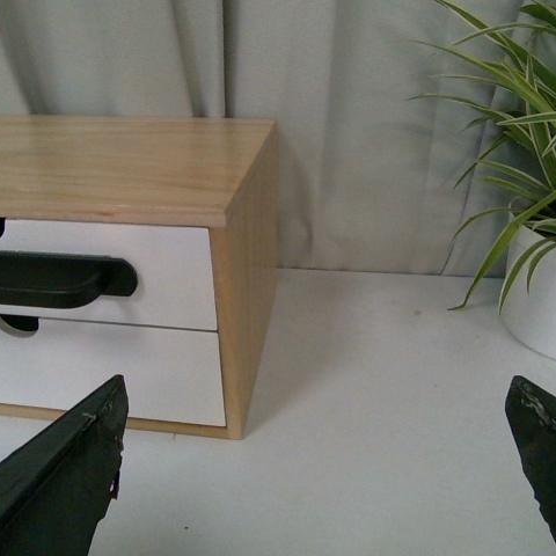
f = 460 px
I need to move sideways to line up with the drawer located at (168,255), and the move is 7.4 cm left.
The separation between the fingertips and the handle measures 24.6 cm.
Looking through the camera, the drawer located at (168,255) is about 29.7 cm away.
